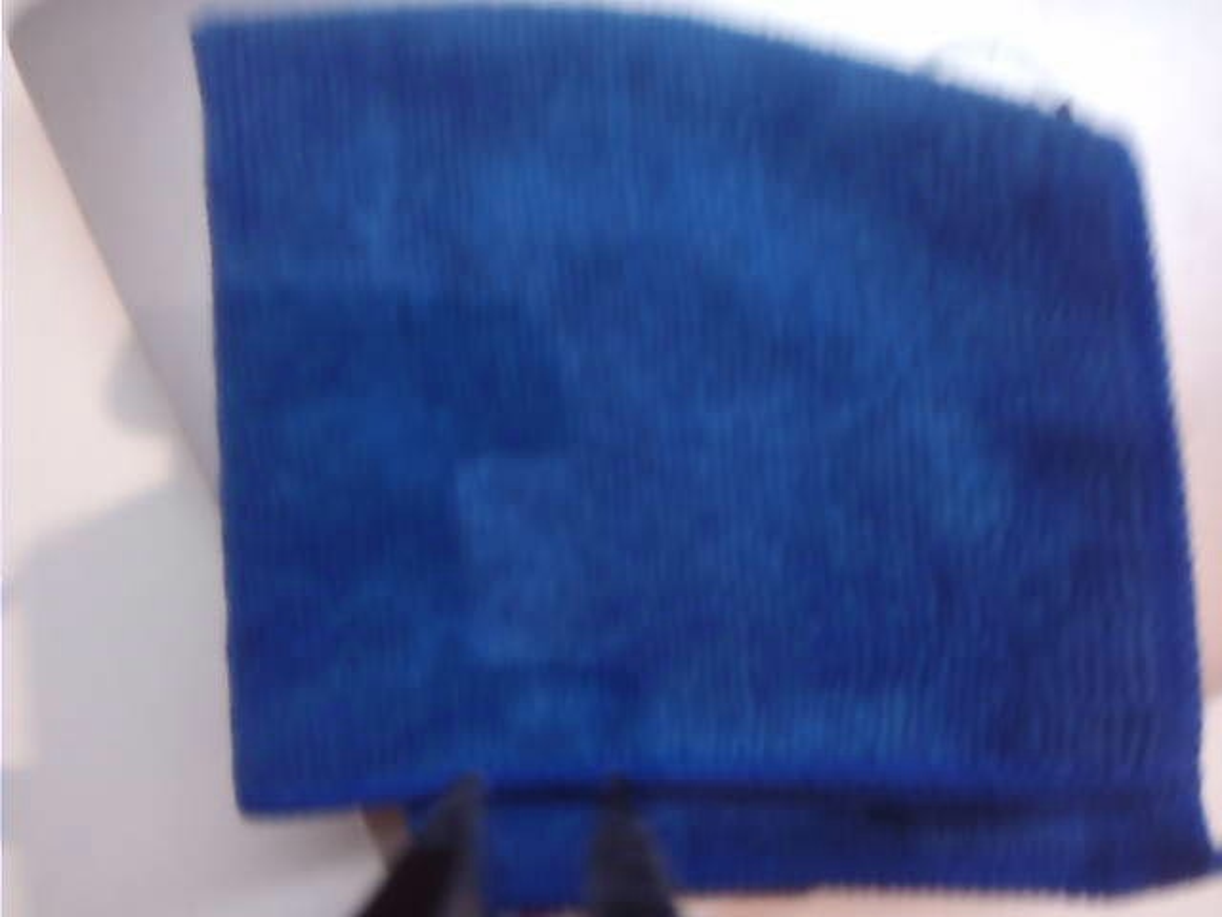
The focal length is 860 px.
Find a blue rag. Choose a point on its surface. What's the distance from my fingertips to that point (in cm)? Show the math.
Where the fingertips would meet: pixel (542, 808), depth: about 9.5 cm
Blue rag: pixel (697, 430), depth: about 14.1 cm
Ahead = object depth - fingertip depth = 14.1 - 9.5 = 4.6 cm
Right of the fingertips: about 2.1 cm
Down from the fingertips: about -4.3 cm
Straight-line distance = sqrt(ahead^2 + right^2 + down^2) = sqrt(4.6^2 + 2.1^2 + (-4.3)^2) = 6.6 cm
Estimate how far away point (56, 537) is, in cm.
18.6
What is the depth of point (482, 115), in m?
0.145
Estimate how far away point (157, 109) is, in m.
0.176
